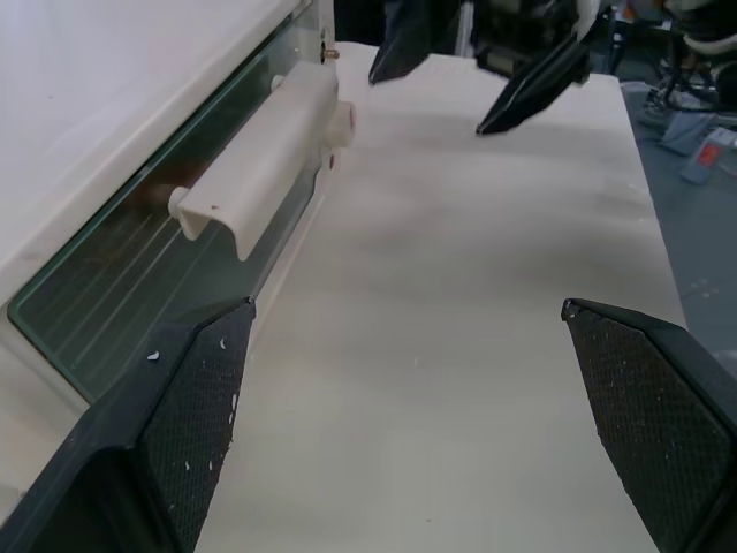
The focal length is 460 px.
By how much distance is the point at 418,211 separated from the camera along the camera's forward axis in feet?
1.34

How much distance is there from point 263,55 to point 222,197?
0.10m

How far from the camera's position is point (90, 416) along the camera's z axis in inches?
2.37

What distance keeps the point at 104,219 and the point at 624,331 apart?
15.3 cm

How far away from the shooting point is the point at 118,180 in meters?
0.14

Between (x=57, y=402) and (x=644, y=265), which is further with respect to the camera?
(x=644, y=265)

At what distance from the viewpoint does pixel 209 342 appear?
7.7cm

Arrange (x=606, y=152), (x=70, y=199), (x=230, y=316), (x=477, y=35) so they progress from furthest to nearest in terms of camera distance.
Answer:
(x=606, y=152), (x=477, y=35), (x=70, y=199), (x=230, y=316)

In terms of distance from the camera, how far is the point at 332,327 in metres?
0.33

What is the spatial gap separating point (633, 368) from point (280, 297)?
291 mm

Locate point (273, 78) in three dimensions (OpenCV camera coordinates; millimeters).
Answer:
(-53, -110, 250)

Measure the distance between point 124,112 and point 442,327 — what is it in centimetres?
23.7

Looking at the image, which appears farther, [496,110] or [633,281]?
[633,281]

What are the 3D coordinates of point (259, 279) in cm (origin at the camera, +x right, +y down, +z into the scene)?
(-7.4, 0.1, 30.6)

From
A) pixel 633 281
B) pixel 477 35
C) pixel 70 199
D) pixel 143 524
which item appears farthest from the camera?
pixel 633 281

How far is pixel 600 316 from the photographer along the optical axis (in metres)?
0.09

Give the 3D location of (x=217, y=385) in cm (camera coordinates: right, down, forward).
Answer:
(-2.6, 1.9, 7.9)

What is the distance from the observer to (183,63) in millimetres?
193

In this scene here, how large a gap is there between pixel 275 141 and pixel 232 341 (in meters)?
0.14

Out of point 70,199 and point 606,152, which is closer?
point 70,199

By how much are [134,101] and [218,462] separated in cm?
15.1

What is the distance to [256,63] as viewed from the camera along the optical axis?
0.23 m

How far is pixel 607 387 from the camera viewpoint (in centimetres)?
8.5
